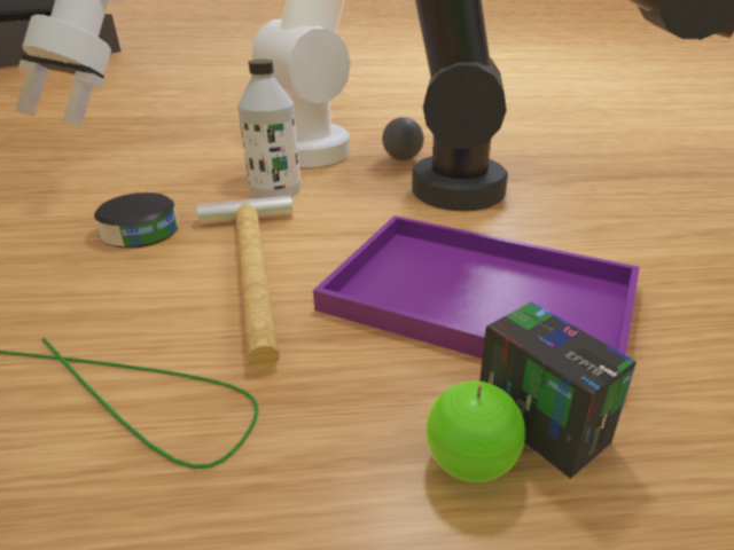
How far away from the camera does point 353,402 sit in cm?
42.2

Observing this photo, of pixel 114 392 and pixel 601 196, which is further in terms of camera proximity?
pixel 601 196

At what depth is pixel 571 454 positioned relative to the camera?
0.34 m

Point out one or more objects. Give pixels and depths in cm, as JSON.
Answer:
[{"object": "bottle", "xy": [268, 134], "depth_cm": 70.1}, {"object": "hammer", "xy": [252, 268], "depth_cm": 54.7}, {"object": "box", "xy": [557, 384], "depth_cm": 33.4}]

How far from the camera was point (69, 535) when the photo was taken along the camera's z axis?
1.114 ft

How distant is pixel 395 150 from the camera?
84.0 centimetres

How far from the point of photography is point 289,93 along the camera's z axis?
81.3 cm

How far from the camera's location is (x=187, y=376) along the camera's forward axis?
1.481 ft

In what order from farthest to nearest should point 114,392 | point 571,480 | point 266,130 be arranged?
point 266,130 → point 114,392 → point 571,480

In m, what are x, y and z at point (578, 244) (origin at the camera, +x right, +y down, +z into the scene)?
(0.249, -0.036, 0.626)

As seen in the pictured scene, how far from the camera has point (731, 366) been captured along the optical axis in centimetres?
44.0

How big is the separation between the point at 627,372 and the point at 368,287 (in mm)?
278

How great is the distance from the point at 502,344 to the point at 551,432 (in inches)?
2.58

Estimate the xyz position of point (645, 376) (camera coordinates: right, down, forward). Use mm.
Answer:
(229, 84, 434)

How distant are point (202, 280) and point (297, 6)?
0.43 m

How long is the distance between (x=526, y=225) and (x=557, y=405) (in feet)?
1.22

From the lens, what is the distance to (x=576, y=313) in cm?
50.6

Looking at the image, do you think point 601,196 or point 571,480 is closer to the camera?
point 571,480
